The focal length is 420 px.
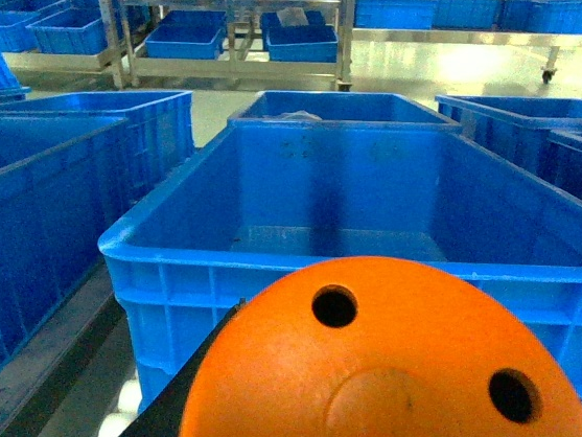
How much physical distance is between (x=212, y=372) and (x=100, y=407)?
0.34 m

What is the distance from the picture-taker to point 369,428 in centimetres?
6.1

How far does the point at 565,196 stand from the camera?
1.066ft

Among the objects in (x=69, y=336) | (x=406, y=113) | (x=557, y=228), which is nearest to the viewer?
(x=557, y=228)

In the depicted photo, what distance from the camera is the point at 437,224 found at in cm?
60.6

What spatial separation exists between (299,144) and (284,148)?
0.071 ft

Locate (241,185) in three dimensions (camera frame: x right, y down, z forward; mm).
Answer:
(-74, -49, 626)

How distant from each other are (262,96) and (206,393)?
0.96 m

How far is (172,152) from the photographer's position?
0.91 metres

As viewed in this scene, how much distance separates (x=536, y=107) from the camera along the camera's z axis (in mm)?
1031

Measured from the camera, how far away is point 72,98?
1034 mm

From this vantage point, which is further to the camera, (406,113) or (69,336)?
(406,113)

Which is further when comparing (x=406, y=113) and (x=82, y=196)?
(x=406, y=113)

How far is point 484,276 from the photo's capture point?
0.20 metres

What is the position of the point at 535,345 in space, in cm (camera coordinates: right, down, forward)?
(4.2, 2.2, 7.2)

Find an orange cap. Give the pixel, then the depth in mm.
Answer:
(380,381), 64 mm

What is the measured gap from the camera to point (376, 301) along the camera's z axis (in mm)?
76
